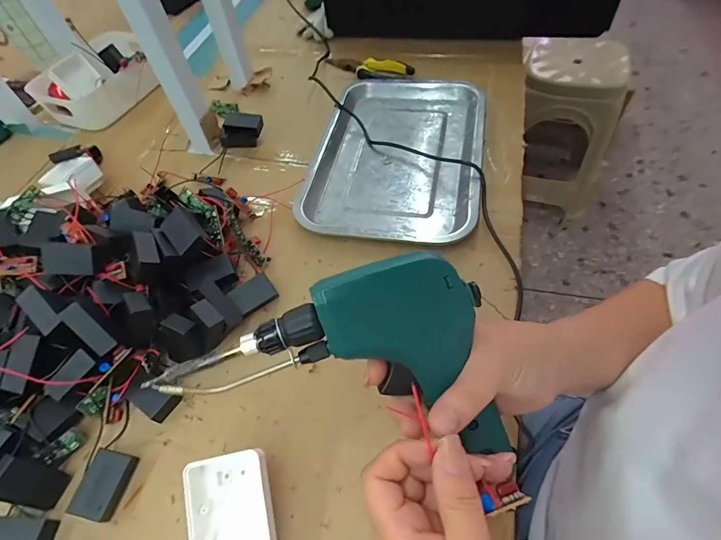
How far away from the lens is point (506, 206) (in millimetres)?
463

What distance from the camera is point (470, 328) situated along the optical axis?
240 millimetres

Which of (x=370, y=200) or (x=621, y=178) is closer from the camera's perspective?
(x=370, y=200)

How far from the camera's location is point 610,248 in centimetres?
142.4

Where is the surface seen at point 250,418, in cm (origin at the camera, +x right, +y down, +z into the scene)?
(-9.7, 13.1, 34.9)

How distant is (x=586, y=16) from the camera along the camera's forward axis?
0.590 meters

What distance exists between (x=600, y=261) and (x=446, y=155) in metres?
1.138

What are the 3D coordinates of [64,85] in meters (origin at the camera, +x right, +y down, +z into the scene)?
(-0.448, -0.280, 0.598)

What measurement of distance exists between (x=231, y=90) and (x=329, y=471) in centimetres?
60.4

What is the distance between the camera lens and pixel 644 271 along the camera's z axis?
1.360 metres

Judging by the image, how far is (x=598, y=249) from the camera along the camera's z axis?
1.425 meters

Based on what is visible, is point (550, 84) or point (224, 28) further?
point (550, 84)

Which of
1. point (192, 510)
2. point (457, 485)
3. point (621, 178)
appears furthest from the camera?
point (621, 178)

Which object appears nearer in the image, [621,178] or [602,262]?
[602,262]

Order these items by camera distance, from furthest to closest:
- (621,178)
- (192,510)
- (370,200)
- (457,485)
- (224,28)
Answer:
(621,178)
(224,28)
(370,200)
(192,510)
(457,485)

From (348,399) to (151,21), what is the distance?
453 mm

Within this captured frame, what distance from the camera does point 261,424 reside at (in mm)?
345

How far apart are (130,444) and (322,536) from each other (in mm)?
184

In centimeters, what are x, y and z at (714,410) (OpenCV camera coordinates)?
(18.6, 7.4, 20.8)

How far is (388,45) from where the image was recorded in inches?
27.80

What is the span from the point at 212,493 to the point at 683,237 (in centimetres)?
170.6

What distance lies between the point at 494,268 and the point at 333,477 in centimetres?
25.4

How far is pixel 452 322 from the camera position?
237mm
